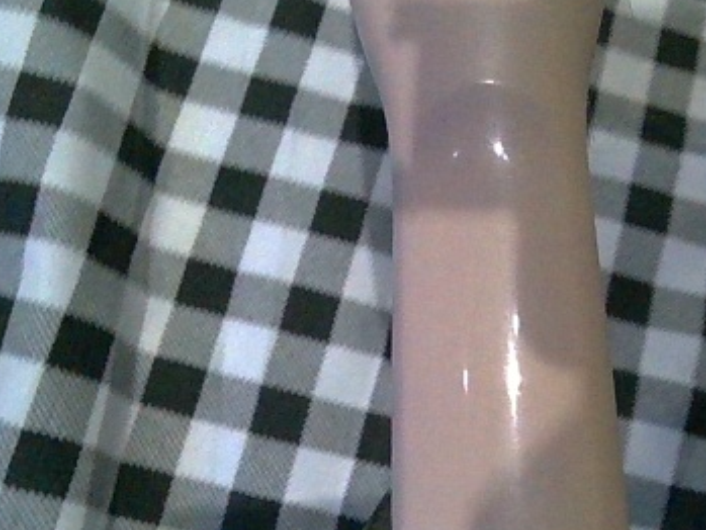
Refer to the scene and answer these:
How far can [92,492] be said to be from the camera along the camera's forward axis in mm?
139

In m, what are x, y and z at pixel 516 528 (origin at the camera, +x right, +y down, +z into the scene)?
(0.015, 0.024, 0.070)

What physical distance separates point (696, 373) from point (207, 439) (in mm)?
99

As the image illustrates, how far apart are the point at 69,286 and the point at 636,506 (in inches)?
4.49

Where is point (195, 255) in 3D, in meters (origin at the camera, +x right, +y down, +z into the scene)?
(-0.030, -0.001, 0.160)

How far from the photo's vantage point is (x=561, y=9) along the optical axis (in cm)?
9.4

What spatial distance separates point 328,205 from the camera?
0.538 ft

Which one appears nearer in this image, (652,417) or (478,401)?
(478,401)

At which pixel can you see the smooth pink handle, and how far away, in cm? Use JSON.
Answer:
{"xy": [502, 352], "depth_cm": 7.7}

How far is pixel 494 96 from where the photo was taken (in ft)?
0.29

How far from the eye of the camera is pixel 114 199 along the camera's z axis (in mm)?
154

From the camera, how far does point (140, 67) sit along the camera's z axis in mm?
165

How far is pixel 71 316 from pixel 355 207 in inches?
2.26

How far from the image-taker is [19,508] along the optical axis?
0.431ft

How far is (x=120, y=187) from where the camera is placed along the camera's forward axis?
15.6 centimetres

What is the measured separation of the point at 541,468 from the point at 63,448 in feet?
0.30

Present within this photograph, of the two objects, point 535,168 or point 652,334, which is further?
point 652,334
